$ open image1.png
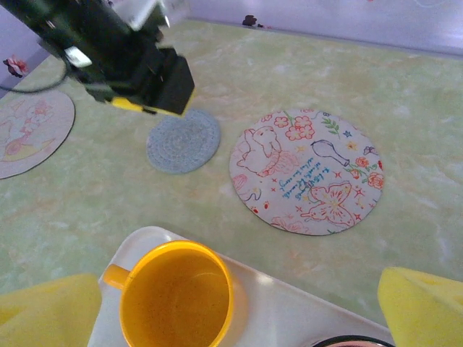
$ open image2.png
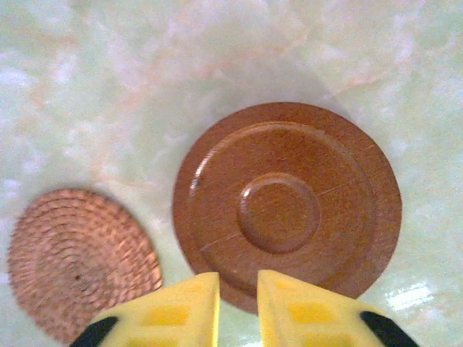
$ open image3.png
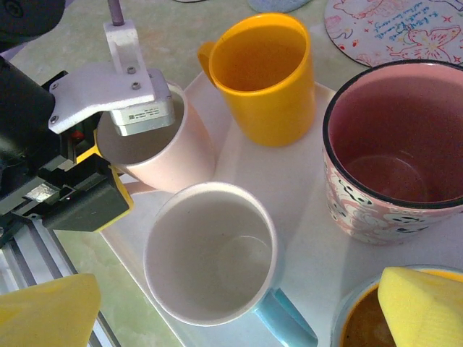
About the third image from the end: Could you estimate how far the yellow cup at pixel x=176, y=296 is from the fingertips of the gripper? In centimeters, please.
roughly 20.9 cm
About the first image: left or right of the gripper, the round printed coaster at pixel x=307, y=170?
right
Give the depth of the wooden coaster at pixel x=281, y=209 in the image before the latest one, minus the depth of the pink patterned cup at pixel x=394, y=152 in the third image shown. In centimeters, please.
-9.7 cm
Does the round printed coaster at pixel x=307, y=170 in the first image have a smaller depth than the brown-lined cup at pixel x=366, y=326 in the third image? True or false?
false
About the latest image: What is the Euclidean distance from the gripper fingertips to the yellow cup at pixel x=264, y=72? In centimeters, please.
roughly 24.1 cm
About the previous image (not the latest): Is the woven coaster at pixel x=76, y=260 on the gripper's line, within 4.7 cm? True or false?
false
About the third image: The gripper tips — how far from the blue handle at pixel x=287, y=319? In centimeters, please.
roughly 7.2 cm
